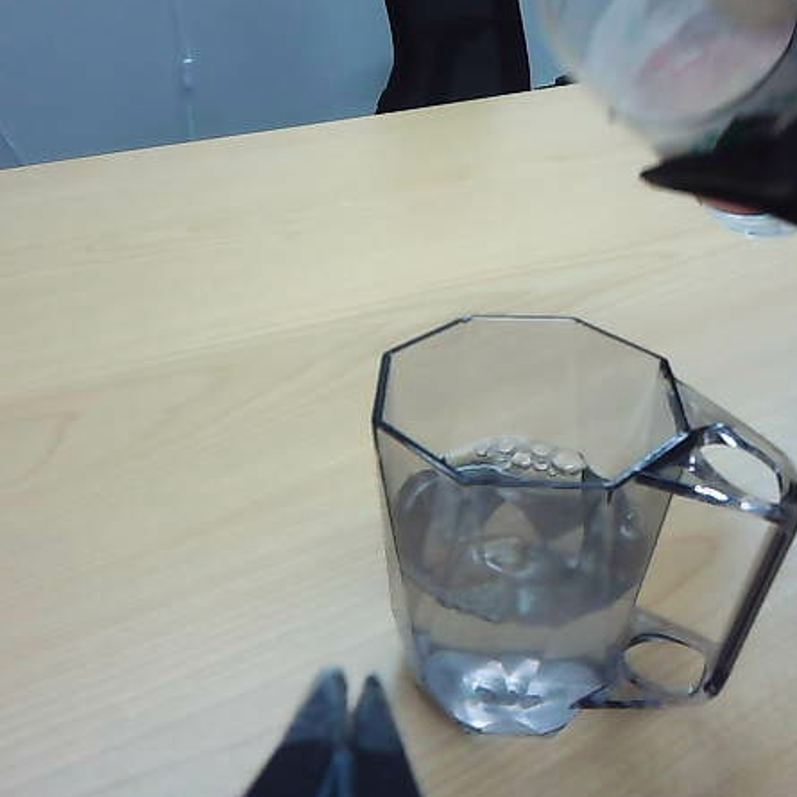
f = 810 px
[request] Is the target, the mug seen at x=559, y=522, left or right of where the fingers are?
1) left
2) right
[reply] 2)
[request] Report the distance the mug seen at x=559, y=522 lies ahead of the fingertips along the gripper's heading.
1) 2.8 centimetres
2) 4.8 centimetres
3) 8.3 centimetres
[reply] 3)
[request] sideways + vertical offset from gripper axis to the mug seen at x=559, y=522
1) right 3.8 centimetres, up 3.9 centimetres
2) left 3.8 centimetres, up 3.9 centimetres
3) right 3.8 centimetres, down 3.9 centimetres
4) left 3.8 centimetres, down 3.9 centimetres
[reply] 3)
